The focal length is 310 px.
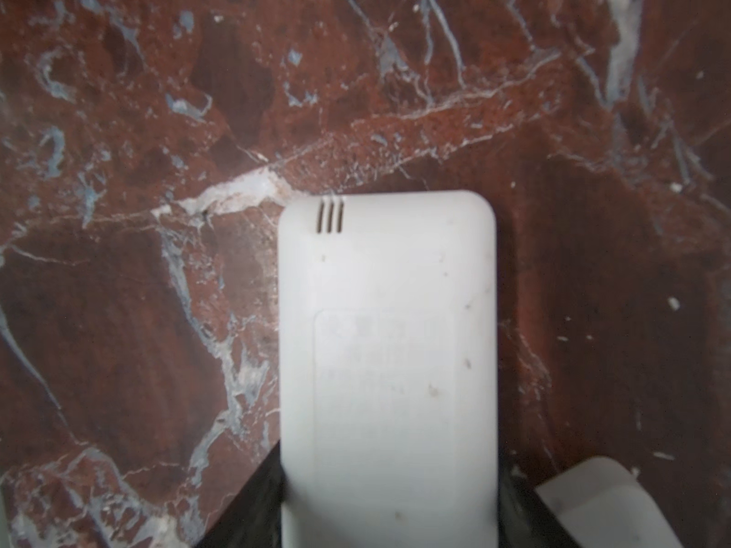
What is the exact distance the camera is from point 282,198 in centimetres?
10.2

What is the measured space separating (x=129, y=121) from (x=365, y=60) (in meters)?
0.081

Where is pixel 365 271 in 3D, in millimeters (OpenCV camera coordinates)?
(0, 0, 73)

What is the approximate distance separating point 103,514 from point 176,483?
0.108 ft

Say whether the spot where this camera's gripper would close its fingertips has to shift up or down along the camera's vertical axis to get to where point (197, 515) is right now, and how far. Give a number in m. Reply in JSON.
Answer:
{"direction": "down", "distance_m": 0.029}

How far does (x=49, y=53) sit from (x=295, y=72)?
0.088 meters

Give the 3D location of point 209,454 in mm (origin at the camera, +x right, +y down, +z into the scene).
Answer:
(-54, 59, 111)

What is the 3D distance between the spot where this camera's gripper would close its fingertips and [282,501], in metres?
0.029

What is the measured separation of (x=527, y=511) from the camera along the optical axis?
0.205 ft

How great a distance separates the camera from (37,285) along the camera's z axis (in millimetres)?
119

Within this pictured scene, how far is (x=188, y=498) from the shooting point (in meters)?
0.113

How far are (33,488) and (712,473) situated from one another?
231 mm

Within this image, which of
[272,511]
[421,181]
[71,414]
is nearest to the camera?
[272,511]

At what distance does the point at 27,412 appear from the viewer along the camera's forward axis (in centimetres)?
12.2

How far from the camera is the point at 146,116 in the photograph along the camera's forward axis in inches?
4.25

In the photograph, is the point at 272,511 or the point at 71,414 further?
the point at 71,414

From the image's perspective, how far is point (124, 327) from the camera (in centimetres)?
11.4

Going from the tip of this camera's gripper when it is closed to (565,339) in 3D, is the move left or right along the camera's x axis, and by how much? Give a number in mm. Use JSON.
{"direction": "right", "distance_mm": 55}

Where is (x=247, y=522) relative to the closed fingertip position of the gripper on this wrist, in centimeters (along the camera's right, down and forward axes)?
(-2.9, -0.3, -2.9)

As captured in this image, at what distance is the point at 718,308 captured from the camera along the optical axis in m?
0.081

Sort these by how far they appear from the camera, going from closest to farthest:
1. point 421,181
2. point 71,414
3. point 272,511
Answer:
point 272,511, point 421,181, point 71,414

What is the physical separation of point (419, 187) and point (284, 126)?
0.153 feet

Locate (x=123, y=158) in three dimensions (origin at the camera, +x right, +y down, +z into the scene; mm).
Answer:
(-82, -37, 110)

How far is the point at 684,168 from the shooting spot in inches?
3.20

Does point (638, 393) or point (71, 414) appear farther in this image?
point (71, 414)

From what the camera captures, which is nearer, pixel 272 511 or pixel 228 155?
pixel 272 511
